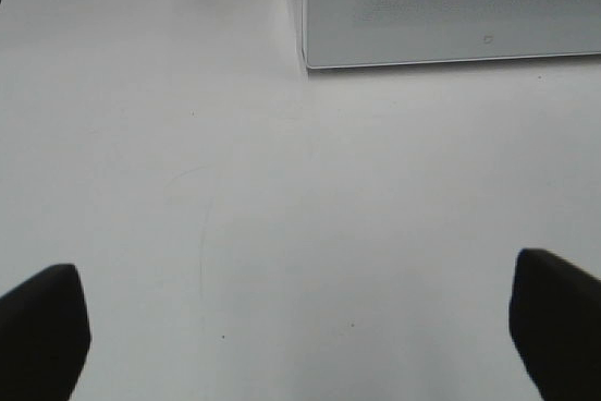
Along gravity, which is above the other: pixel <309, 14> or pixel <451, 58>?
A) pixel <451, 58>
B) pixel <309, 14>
B
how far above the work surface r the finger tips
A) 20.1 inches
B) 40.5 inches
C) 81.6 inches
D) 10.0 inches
D
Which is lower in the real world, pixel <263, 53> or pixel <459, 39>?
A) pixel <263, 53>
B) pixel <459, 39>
A
